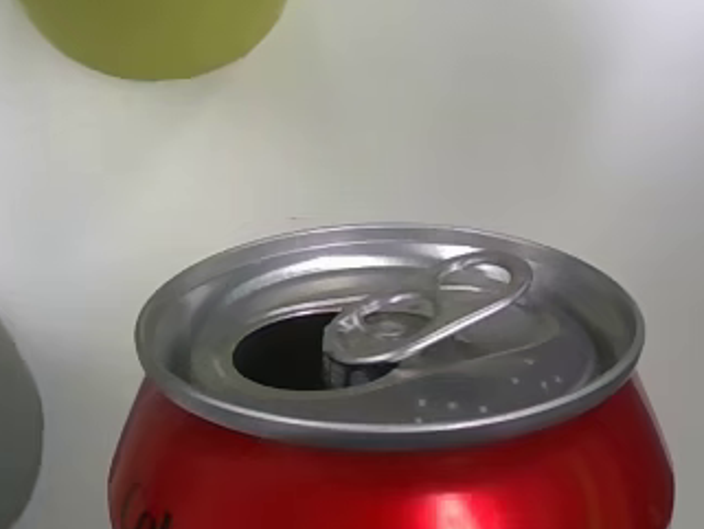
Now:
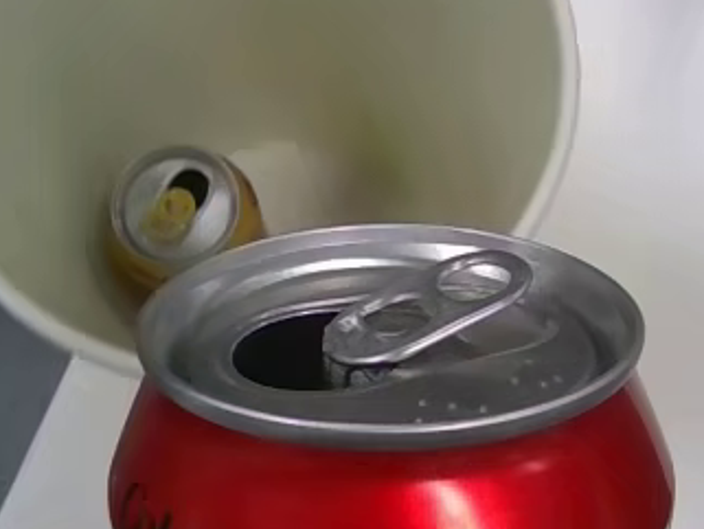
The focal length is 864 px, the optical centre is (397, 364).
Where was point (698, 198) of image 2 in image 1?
out of view
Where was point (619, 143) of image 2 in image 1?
out of view
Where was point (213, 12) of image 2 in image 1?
out of view
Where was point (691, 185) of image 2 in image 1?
out of view
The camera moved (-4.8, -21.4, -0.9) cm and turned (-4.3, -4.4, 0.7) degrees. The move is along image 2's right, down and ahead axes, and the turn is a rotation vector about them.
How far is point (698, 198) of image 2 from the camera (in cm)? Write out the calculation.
Same point in image 1: out of view, so can't triangulate
Estimated depth ≈ 52.6 cm
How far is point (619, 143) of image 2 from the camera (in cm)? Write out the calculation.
Same point in image 1: out of view, so can't triangulate
Estimated depth ≈ 53.0 cm
